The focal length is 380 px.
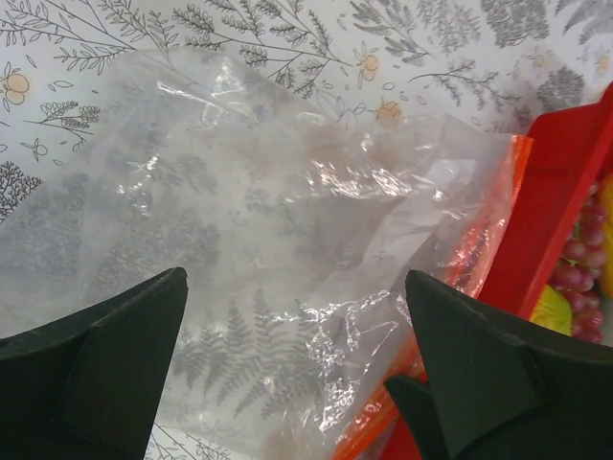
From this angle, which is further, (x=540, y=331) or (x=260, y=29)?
(x=260, y=29)

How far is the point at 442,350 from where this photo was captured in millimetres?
112

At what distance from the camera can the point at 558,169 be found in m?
0.277

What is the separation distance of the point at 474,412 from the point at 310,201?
19.5 centimetres

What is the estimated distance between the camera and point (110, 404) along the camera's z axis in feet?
0.301

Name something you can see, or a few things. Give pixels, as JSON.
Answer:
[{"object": "clear zip-top bag", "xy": [268, 220]}]

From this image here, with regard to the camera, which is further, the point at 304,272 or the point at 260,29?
the point at 304,272

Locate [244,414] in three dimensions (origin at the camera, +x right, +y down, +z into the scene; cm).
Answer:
(-4.1, 13.6, 28.2)

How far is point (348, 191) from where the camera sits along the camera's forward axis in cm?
27.9

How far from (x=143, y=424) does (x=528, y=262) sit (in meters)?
0.266

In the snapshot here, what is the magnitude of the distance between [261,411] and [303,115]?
221 mm

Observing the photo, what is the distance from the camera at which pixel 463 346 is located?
9.8 centimetres

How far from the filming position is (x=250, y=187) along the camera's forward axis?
255 mm

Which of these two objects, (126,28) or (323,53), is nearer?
(126,28)

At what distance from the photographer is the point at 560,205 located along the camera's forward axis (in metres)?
0.258

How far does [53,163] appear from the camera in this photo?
0.215 m

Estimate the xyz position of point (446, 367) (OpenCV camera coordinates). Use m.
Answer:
(0.043, 0.039, 0.109)

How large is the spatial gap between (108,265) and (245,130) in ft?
0.402
